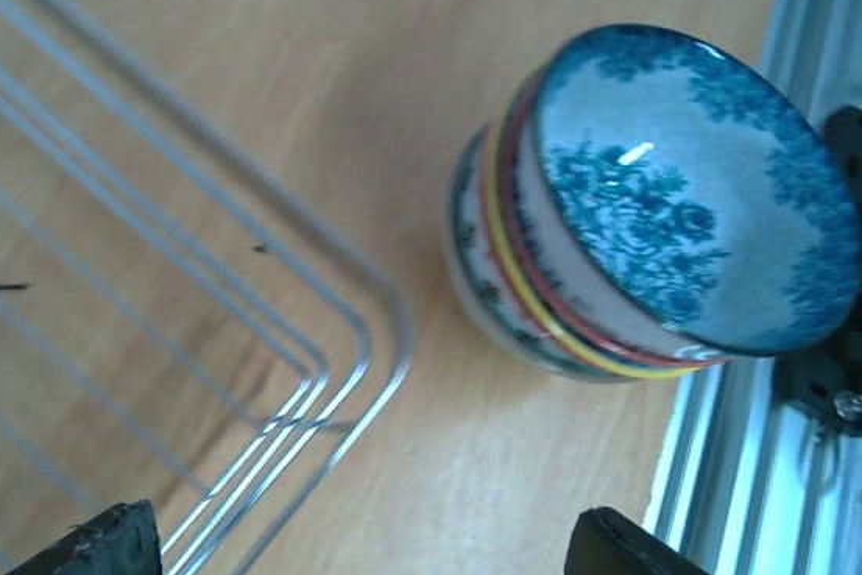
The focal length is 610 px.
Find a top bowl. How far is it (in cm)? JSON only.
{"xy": [694, 186], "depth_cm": 23.3}
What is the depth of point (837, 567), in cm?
29.9
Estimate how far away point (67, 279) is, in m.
0.255
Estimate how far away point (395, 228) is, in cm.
29.4
